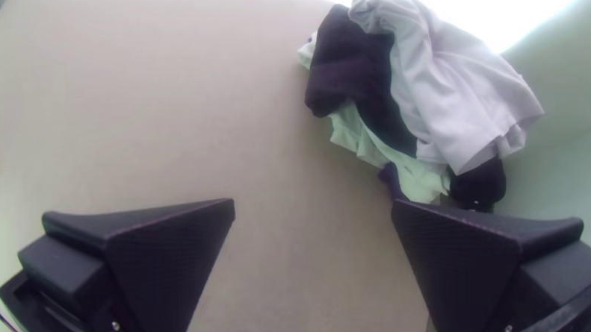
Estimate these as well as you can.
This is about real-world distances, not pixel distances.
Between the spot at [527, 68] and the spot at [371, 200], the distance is 61.9 cm.
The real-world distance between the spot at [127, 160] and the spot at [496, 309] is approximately 35.3 cm.
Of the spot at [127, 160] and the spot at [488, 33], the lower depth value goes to the spot at [127, 160].
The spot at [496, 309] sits 4.1 cm from the camera.
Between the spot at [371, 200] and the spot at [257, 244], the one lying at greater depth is the spot at [371, 200].
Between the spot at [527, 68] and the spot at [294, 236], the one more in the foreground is the spot at [294, 236].
